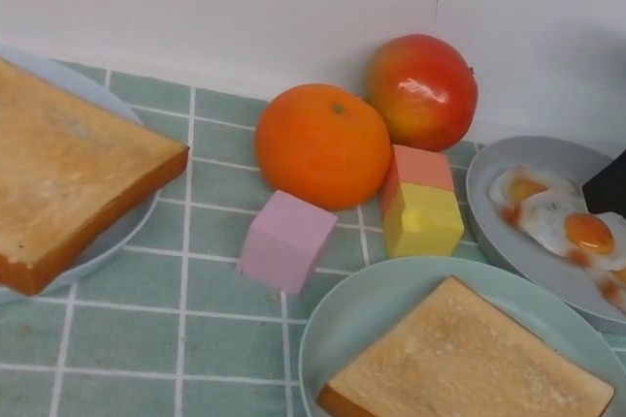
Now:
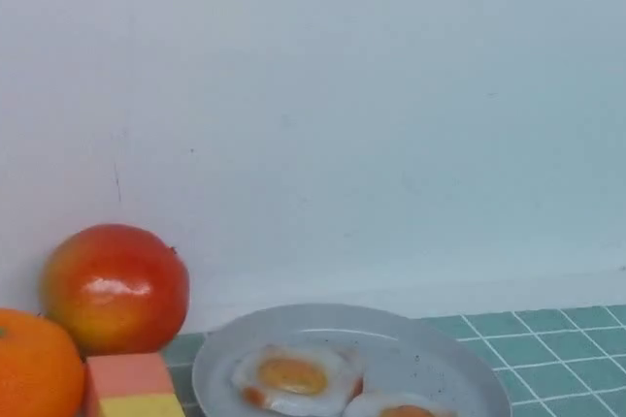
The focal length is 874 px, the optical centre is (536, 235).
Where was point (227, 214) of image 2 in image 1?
[517, 47]
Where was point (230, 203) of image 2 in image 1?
[522, 38]
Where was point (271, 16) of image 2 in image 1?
out of view
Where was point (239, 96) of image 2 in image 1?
out of view
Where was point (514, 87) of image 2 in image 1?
out of view
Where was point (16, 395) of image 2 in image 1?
[344, 162]
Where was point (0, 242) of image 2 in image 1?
[341, 29]
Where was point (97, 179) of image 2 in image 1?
out of view
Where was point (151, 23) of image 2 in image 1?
out of view
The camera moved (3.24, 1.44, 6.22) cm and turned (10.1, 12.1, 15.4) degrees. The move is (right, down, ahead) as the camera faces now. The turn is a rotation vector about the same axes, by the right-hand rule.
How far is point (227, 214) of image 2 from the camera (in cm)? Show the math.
Match in image 1: (517, 47)
Lens distortion: small
Corrected for the turn = (517, 47) rotated by (-10.1, -12.1, -15.4) degrees = (303, 236)
Disparity in x = 303 - 227 = 76 px
Pixels from centre = 303 - 536 = -233 px
Depth = (focal length * move right - pixels from centre * move ahead) / disparity = (874 * 3.24 - (-233) * 6.22) / 76 = (2831.76 - (-1449.26)) / 76 = 4281.02 / 76 = 56.3 cm
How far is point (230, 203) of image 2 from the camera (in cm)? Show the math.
Match in image 1: (522, 38)
Lens distortion: small
Corrected for the turn = (522, 38) rotated by (-10.1, -12.1, -15.4) degrees = (306, 226)
Disparity in x = 306 - 230 = 76 px
Pixels from centre = 306 - 536 = -230 px
Depth = (focal length * move right - pixels from centre * move ahead) / disparity = (874 * 3.24 - (-230) * 6.22) / 76 = (2831.76 - (-1430.6)) / 76 = 4262.36 / 76 = 56.1 cm
